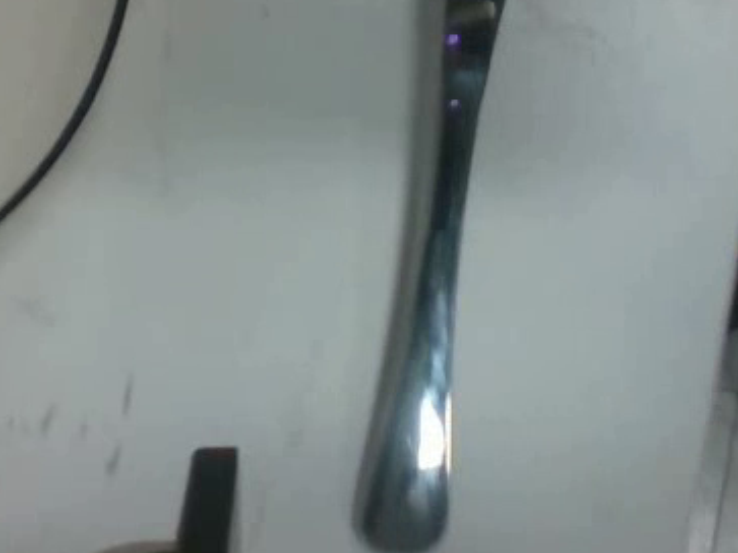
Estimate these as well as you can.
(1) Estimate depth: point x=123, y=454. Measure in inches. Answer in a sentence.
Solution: From where the picture was taken, point x=123, y=454 is about 12 inches away.
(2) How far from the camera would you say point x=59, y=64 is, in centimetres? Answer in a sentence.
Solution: The distance between the lens and point x=59, y=64 is 30 centimetres.
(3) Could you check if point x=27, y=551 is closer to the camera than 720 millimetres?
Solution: Yes
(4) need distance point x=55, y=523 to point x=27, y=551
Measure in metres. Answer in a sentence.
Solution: The distance separating point x=55, y=523 and point x=27, y=551 is roughly 0.01 metres.
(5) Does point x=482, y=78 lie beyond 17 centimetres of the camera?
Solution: Yes
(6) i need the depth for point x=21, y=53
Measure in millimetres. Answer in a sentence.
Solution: The depth of point x=21, y=53 is 295 millimetres.
